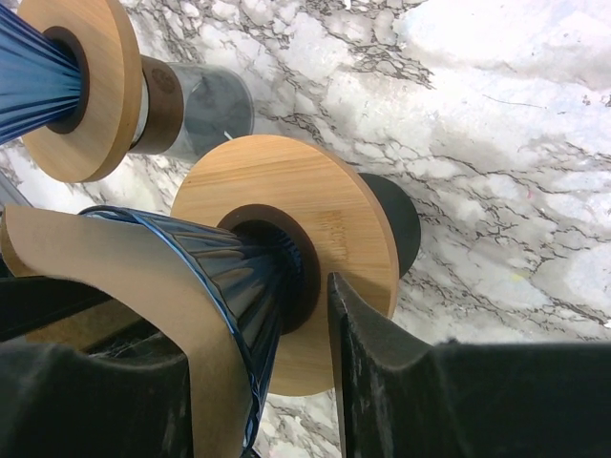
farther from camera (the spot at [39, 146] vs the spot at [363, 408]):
The spot at [39, 146]
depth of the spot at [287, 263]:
17 cm
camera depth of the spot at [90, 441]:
4 cm
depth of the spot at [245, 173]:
17 cm
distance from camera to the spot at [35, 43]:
19 cm
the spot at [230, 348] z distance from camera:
9 cm
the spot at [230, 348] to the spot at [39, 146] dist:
23 cm
